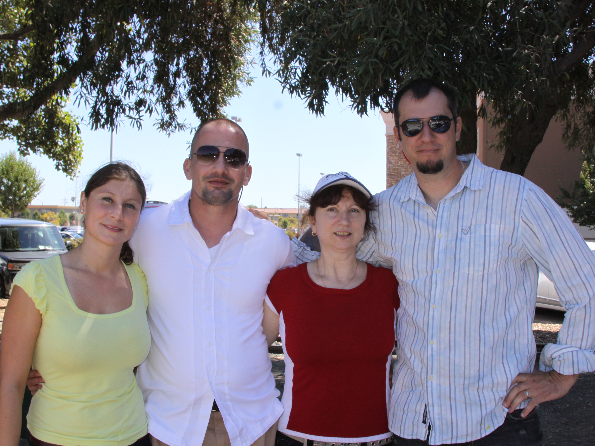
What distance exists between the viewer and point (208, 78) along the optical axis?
27.9 feet

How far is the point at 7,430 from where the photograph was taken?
7.01 ft

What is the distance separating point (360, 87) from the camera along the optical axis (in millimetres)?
4591

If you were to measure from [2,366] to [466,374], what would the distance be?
2085 mm

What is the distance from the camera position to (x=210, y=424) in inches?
98.7

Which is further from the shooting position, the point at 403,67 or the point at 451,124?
the point at 403,67

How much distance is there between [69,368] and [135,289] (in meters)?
0.48

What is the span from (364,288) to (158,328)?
1.09 meters

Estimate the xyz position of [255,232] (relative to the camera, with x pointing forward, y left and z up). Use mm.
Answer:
(2812, 237, -56)

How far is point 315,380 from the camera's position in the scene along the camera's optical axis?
2430 millimetres

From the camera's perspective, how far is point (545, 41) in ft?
15.0

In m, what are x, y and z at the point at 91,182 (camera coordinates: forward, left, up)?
(2.55, 1.05, 0.21)

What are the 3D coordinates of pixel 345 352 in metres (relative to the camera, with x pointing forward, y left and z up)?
(2.40, -0.23, -0.63)

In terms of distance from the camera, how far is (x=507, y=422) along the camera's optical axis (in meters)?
2.28

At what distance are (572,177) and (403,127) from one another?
3068 centimetres

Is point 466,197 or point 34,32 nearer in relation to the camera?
point 466,197

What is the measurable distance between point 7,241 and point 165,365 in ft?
40.8

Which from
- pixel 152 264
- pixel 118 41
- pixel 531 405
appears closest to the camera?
pixel 531 405

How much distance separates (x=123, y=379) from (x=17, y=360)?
0.46 meters

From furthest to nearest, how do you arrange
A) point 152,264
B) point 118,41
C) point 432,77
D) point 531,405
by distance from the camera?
point 118,41, point 432,77, point 152,264, point 531,405

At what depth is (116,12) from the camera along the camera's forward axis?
643 centimetres

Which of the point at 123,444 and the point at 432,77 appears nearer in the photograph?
the point at 123,444

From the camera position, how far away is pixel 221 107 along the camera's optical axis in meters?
8.94
